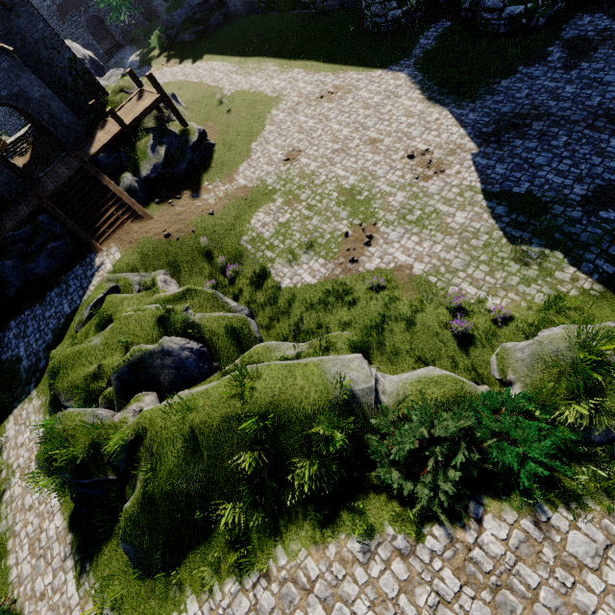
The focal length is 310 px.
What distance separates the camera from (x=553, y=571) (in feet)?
17.8

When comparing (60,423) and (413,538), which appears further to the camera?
(60,423)

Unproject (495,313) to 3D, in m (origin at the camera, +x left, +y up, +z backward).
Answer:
(-5.78, -0.19, -9.47)

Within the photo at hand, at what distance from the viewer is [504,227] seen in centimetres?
1120

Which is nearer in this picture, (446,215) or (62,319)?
(446,215)

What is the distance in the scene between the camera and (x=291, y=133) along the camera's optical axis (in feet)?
61.1

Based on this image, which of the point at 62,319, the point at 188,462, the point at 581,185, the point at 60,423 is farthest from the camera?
the point at 62,319

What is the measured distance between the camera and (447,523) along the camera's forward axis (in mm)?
6078

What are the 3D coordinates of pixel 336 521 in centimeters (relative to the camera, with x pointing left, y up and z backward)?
(-63, -463, -666)

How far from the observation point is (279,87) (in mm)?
21750

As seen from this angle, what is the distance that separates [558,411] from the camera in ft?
21.2

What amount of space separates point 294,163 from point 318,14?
712 inches

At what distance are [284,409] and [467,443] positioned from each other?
4.19 m

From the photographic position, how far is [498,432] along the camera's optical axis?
21.0 ft

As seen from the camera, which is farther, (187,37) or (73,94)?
(187,37)

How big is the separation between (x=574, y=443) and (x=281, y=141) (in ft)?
62.7

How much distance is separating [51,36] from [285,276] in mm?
20235

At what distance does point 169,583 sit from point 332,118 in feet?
68.6

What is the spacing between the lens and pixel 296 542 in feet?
21.7

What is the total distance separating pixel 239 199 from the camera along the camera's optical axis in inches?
685

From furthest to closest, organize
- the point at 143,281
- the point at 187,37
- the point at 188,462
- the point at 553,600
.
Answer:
the point at 187,37, the point at 143,281, the point at 188,462, the point at 553,600

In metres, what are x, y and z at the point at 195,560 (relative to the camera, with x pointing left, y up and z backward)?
(2.59, -5.86, -7.11)

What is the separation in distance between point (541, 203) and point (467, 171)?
10.3 ft
